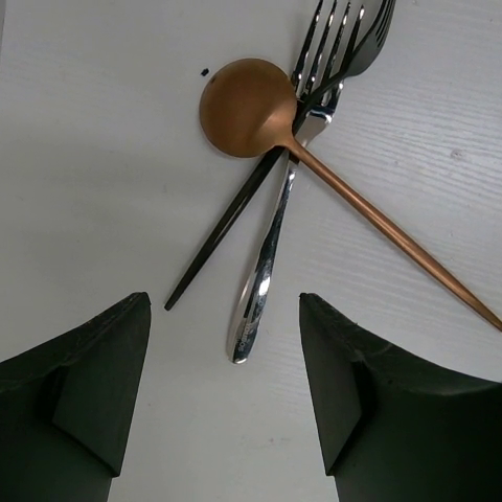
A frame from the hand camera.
How big is the sideways gap from the hand to the silver fork at 260,282, and which way? -> right 2 cm
left or right for the copper spoon at 249,108 -> right
Would the hand remain short of the black fork at 233,215 following a 4 cm forward move along its axis? -> yes
In the direction the gripper is pointing, how far off is the silver fork at 260,282? -> roughly 5 cm
